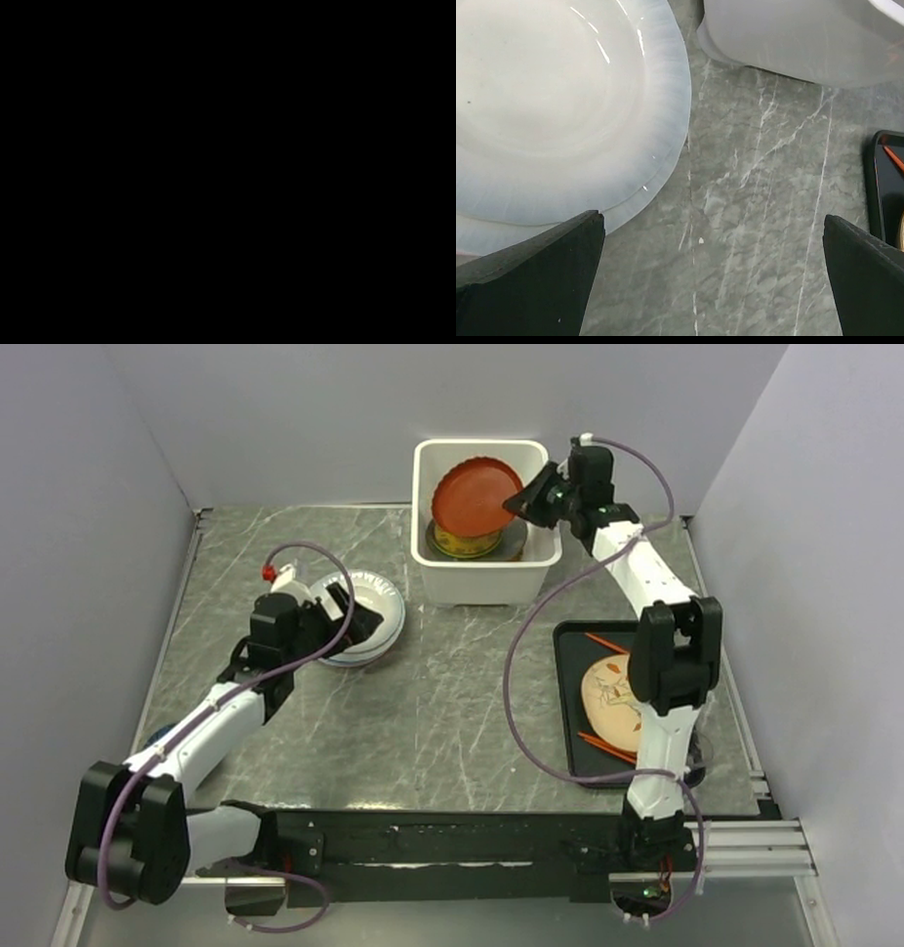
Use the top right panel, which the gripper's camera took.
How far is the white plate at 525,76 beyond where the jaws currently end, along the gripper axis? (in meters) No need to be exact.
~0.10 m
Identify whether the white plate at 525,76 is left or right of the gripper in the image.
left
